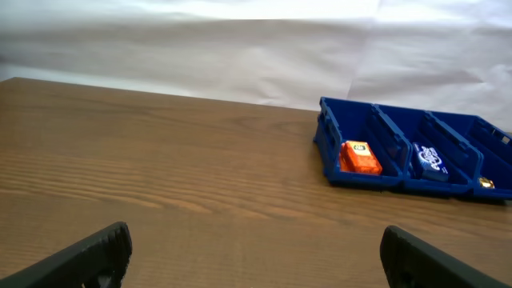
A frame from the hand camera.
fingertips to the blue pack:
37.7 cm
TCP to the orange candy located at column 358, row 159 along tool axis:
26.3 cm
required lateral move for the orange candy located at column 358, row 159:
right
